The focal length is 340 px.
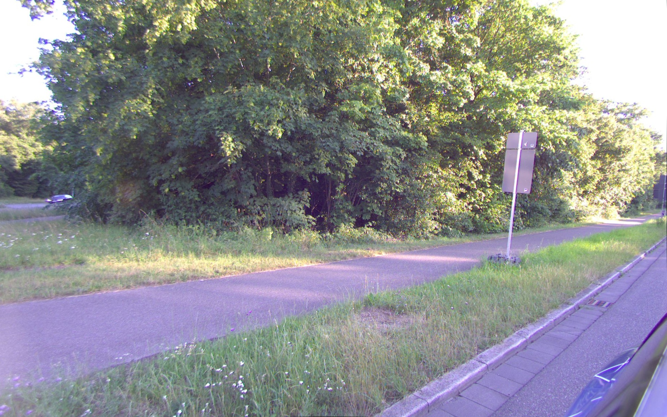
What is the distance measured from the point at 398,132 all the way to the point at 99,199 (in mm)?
10171

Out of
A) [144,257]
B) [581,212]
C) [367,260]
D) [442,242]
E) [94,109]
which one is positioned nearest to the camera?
[144,257]

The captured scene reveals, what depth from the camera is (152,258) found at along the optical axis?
697 cm

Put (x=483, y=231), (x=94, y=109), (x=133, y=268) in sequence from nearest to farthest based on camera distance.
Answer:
(x=133, y=268)
(x=94, y=109)
(x=483, y=231)

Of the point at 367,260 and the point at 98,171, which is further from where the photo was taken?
the point at 98,171

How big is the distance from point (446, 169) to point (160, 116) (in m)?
9.80

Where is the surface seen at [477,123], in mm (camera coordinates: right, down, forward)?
(5842, -3059, 13598)

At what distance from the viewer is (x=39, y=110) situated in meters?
15.6

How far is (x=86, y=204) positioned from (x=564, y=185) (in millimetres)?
26128

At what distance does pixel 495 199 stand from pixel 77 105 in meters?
15.5

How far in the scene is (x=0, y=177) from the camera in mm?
58032

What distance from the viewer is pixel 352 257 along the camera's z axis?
328 inches

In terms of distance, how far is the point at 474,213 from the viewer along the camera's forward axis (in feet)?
53.9

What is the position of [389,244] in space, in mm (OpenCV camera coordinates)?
(1783, 1126, 10193)

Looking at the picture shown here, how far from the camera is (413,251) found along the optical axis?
374 inches

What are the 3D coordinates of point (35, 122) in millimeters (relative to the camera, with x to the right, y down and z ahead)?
(-11642, -3145, 13660)

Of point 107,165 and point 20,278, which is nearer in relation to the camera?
point 20,278

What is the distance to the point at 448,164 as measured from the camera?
46.5ft

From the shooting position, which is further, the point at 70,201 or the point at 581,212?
the point at 581,212

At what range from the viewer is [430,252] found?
949 centimetres

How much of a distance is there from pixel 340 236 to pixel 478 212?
26.4 ft

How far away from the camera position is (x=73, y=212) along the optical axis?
40.4ft

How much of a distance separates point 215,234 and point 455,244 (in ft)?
24.5
